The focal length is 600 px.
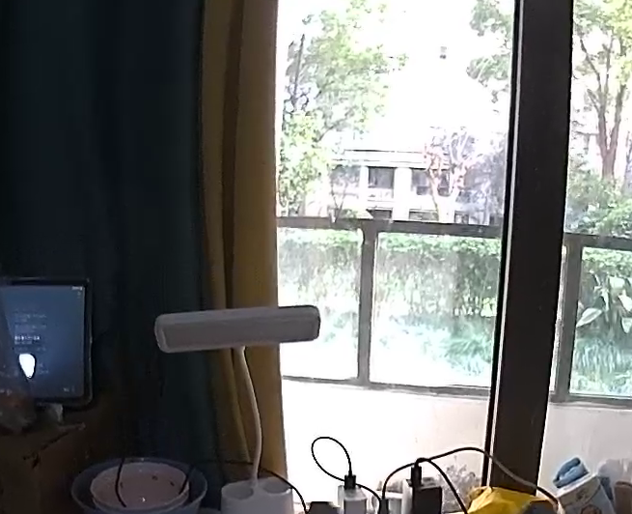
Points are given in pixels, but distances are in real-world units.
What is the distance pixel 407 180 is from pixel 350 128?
10.7cm

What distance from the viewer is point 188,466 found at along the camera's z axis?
0.740 m

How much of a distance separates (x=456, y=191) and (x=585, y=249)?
1418 mm

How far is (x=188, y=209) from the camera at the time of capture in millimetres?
666

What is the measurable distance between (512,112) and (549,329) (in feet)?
0.897

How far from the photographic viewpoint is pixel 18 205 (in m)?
0.769

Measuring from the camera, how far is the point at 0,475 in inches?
23.41

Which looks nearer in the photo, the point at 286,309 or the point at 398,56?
the point at 286,309

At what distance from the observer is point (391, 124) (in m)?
0.797

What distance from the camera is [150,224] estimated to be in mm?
719

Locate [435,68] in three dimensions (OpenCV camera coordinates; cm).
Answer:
(15.3, -26.1, 77.5)

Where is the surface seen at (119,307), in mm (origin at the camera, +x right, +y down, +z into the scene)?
(-275, 61, 795)

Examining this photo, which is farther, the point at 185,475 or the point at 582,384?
the point at 582,384

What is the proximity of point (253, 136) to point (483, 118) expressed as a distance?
329 mm

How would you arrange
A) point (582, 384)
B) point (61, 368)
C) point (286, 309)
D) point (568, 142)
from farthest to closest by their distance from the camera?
1. point (582, 384)
2. point (61, 368)
3. point (568, 142)
4. point (286, 309)

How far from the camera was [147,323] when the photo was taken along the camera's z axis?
77.0cm

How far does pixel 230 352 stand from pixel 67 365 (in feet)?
0.853

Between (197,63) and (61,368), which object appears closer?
(197,63)

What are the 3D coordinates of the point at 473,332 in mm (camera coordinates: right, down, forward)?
(231, 110, 850)

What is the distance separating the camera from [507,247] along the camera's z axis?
722 mm

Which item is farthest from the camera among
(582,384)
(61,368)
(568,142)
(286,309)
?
(582,384)

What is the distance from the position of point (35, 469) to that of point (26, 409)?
0.100 m

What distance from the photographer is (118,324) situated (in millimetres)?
797
